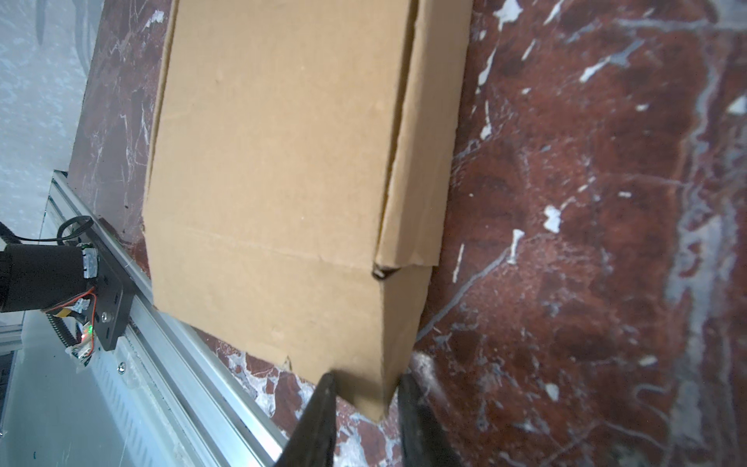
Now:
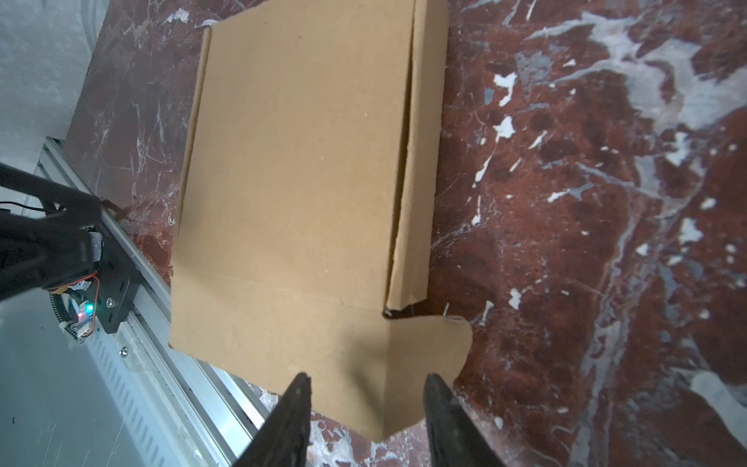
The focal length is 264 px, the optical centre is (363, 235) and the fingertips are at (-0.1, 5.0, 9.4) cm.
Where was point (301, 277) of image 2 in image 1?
[272, 227]
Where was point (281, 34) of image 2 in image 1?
out of view
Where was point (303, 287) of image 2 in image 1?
[275, 240]
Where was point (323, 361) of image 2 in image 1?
[307, 328]
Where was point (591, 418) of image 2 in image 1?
[697, 366]
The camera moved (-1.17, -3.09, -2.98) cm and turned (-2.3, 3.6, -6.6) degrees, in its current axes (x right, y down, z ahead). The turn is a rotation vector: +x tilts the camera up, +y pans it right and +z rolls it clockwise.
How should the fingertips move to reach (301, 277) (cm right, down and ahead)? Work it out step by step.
In image 1: (272, 227)
Lens distortion: small
Corrected for the turn = (272, 227) rotated by (2.3, -3.6, 6.6) degrees = (255, 204)
Disparity in y = 204 - 277 = -73 px
Pixels from centre = 204 - 235 = -31 px
Depth = (focal length · move down - pixels from centre · move ahead) / disparity = (264 · (-3.09) - (-31) · (-2.98)) / (-73) = (-815.76 - 92.38) / (-73) = -908.14 / (-73) = 12.4 cm
Right of the camera ≈ -2.9 cm
Down from the camera ≈ 1.8 cm
From the fingertips = (right, down, depth) - fingertips = (-2.9, 1.8, 12.4) - (-0.1, 5.0, 9.4) = (-2.8, -3.2, 3.0) cm
Would the fingertips close on that exact spot? no
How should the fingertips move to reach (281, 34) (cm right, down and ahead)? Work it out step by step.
In image 1: out of view, so can't triangulate
Depth by eye ≈ 14.6 cm
Right of the camera ≈ -4.6 cm
Down from the camera ≈ -10.5 cm
From the fingertips = (right, down, depth) - fingertips = (-4.6, -10.5, 14.6) - (-0.1, 5.0, 9.4) = (-4.5, -15.5, 5.2) cm
Would the fingertips close on that exact spot? no
